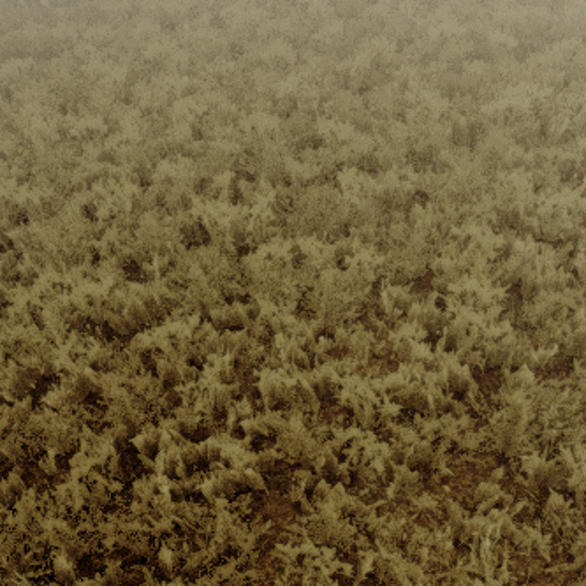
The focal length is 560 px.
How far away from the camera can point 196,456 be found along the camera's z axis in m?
4.62

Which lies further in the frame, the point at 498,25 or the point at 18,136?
the point at 498,25

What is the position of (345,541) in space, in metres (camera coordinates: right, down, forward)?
(0.35, 1.71, 3.97)

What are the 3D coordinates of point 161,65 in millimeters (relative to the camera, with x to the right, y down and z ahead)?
(-2452, -4190, 10110)

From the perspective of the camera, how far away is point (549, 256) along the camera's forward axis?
5630 millimetres

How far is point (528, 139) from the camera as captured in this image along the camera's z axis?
7.53 meters

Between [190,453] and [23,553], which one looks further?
[190,453]

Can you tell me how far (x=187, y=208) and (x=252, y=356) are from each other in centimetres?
241

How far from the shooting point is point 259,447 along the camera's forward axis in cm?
474

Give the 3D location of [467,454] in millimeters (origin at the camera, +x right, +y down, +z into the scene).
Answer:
(1365, 1278, 4612)

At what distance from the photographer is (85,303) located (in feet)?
18.5

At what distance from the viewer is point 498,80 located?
880cm

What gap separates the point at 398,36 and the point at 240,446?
9.22 meters

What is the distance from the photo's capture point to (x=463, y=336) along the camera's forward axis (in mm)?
5030

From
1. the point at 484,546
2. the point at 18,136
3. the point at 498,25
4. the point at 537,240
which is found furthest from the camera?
the point at 498,25

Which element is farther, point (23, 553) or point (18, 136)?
point (18, 136)

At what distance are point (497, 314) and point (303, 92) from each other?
5099 mm

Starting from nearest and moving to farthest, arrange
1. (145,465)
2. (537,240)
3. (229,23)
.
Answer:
(145,465), (537,240), (229,23)

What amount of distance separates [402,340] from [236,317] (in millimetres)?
1636

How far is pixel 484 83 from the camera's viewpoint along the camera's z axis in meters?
8.46

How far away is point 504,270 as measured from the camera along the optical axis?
18.9 feet

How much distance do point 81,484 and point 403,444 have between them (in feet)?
8.03

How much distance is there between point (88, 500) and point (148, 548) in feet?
2.35
